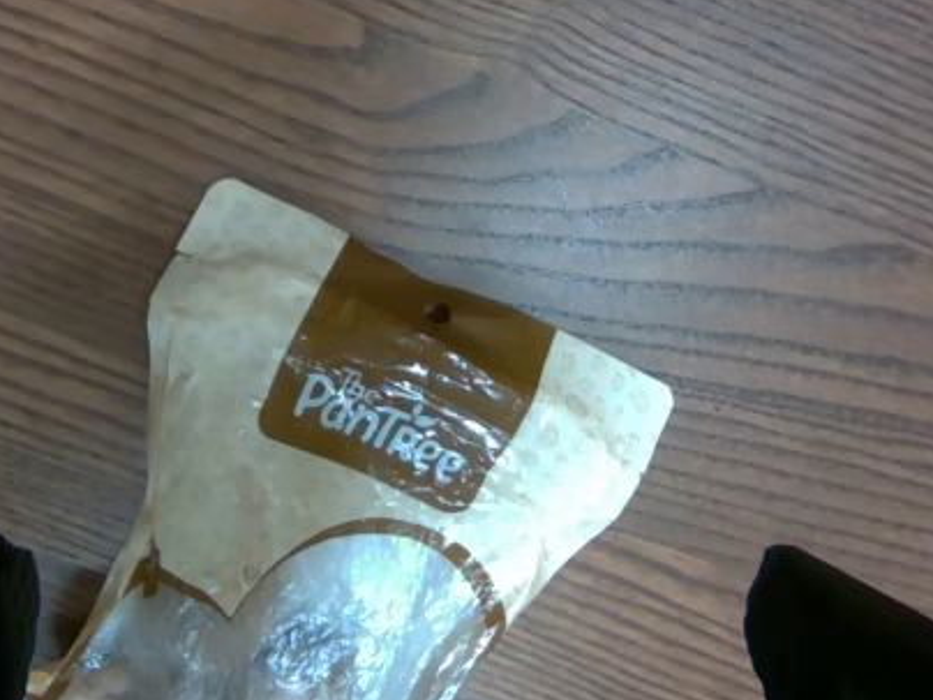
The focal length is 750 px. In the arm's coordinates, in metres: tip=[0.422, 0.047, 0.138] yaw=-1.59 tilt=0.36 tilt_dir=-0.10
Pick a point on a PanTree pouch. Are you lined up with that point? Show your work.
PanTree pouch: at (400, 440)
Where the gripper would land: (371, 391)
Offset right in the picture ≈ 0.008 m
Offset up in the picture ≈ -0.015 m
Picture right, in the arm's axes = (cos(yaw), sin(yaw)) = (cos(-1.59), sin(-1.59)) = (-0.019, -1.000)
Picture up, in the arm's axes = (-sin(yaw), cos(yaw)) = (1.000, -0.019)
Move = offset right × picture right + offset up × picture up = 0.008 × (-0.019, -1.000) + (-0.015) × (1.000, -0.019) = (-0.015, -0.008) m
Goal = tip + move = (0.422, 0.047) + (-0.015, -0.008) = (0.407, 0.039) m
Length of the move = √((-0.015)² + (-0.008)²) = 0.017 m
Lined up (within 0.02 m)? 0.017 < 0.02, so yes
